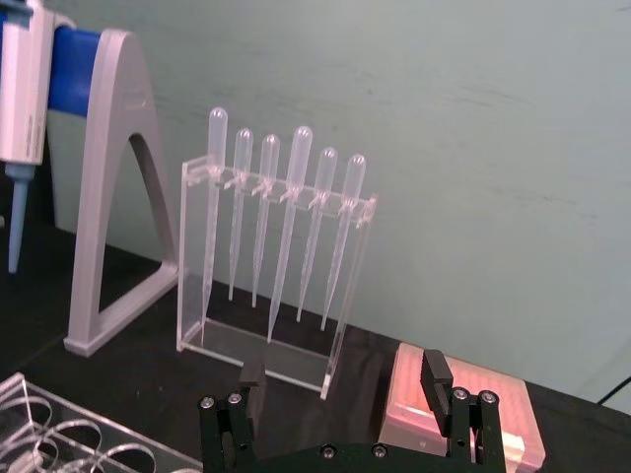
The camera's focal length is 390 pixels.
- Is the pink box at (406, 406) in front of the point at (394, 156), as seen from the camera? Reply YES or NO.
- YES.
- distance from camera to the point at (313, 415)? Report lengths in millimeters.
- It's 339 mm away.
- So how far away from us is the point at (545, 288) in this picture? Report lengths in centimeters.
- The camera is 67.0 cm from the point at (545, 288).
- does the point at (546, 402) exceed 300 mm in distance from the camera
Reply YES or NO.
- YES.
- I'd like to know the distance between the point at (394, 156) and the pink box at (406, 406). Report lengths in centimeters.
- ~45.5 cm
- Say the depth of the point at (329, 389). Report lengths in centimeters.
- I'd estimate 36.8 cm.
